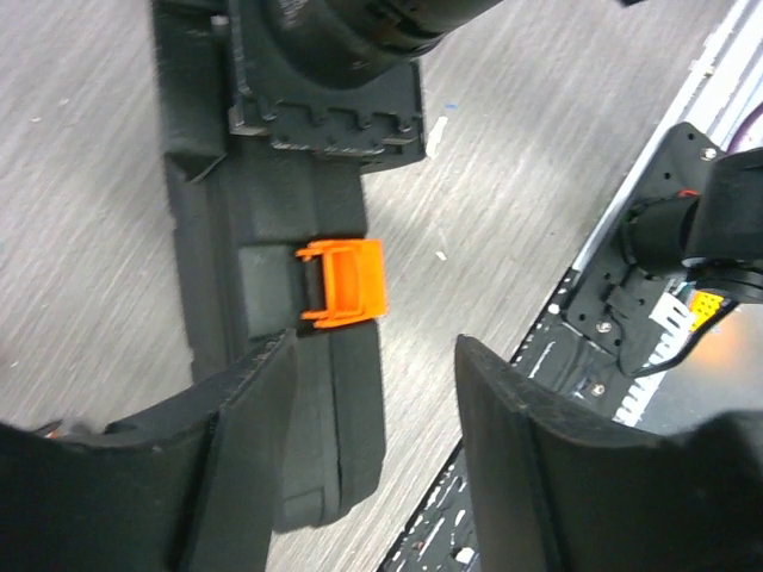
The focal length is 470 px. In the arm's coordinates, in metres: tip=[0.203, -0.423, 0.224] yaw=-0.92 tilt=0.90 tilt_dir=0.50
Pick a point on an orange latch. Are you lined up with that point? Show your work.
Orange latch: at (353, 262)
Going straight down, the gripper lands at: (350, 325)
Error right in the image ≈ 0.001 m
Error up in the image ≈ 0.028 m
Image right, in the arm's axes = (cos(yaw), sin(yaw)) = (cos(-0.92), sin(-0.92)) = (0.606, -0.796)
Image up, in the arm's axes = (-sin(yaw), cos(yaw)) = (0.796, 0.606)
Move = error right × image right + error up × image up = 0.001 × (0.606, -0.796) + 0.028 × (0.796, 0.606) = (0.023, 0.016) m
New position = tip + move = (0.203, -0.423) + (0.023, 0.016) = (0.226, -0.407) m
Distance to move = √(0.023² + 0.016²) = 0.028 m
Lined up (within 0.02 m)? 0.028 ≥ 0.02, so no
